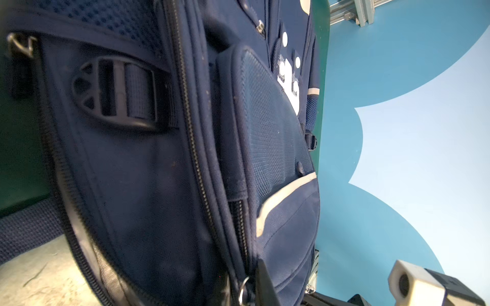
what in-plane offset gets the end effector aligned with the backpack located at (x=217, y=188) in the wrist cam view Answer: left 12 millimeters, up 43 millimeters
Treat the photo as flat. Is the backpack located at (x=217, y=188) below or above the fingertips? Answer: above
